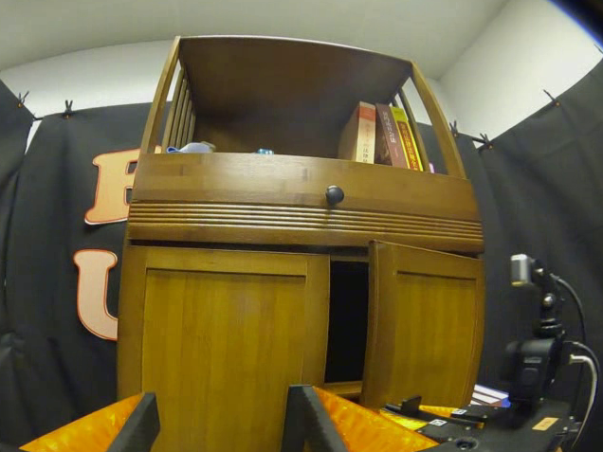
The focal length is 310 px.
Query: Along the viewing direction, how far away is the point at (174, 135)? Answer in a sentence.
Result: Seen from the camera, the point at (174, 135) lies at a depth of 58.2 cm.
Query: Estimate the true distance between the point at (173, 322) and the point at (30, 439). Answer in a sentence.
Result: Taking depth into account, the point at (173, 322) and the point at (30, 439) are 91.3 cm apart.
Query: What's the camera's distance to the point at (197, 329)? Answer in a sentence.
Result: The point at (197, 329) appears at a camera distance of 33.3 cm.
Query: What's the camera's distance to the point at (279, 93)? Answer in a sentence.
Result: The point at (279, 93) lies at roughly 75.5 cm from the camera.
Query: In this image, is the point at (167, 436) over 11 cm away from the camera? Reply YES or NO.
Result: YES.
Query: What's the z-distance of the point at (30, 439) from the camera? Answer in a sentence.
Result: The point at (30, 439) is at a depth of 41.9 cm.
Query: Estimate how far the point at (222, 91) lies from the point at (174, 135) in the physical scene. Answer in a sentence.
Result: A straight line from the point at (174, 135) to the point at (222, 91) would be 25.1 cm long.
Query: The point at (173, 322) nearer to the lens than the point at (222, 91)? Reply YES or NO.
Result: YES.
